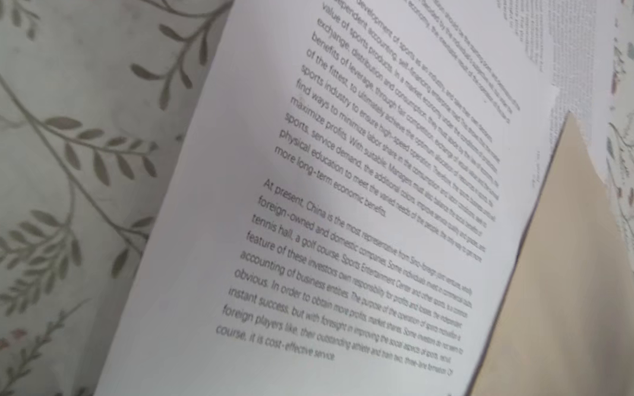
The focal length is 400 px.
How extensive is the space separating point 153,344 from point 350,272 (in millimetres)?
76

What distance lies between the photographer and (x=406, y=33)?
6.47 inches

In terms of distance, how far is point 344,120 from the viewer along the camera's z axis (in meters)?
0.145

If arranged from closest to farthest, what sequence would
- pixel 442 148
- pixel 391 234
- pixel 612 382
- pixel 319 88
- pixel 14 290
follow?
pixel 14 290, pixel 319 88, pixel 391 234, pixel 442 148, pixel 612 382

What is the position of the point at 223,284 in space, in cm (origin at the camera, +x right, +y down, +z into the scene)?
(-2.9, 2.4, 11.6)

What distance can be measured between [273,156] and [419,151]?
0.249ft

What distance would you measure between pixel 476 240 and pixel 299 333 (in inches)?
4.51

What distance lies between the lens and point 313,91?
0.134 meters

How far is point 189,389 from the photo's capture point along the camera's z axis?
11.1cm

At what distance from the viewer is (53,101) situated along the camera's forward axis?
8.3 centimetres

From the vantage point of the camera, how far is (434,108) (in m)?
0.181

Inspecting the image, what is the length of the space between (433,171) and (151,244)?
0.415ft

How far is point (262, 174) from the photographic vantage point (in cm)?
12.2

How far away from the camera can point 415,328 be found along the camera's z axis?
18.2cm

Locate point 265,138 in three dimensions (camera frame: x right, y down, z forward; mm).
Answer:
(-17, -17, 122)

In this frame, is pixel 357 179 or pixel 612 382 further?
pixel 612 382

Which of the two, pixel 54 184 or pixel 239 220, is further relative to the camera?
pixel 239 220

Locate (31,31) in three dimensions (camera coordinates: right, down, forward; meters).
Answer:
(-0.063, -0.034, 0.079)

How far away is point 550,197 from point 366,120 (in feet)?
0.562

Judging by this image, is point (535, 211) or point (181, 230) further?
point (535, 211)

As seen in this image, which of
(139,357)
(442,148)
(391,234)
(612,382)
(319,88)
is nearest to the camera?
(139,357)

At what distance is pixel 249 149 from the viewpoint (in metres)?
0.119

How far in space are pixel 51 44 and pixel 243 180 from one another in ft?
0.193
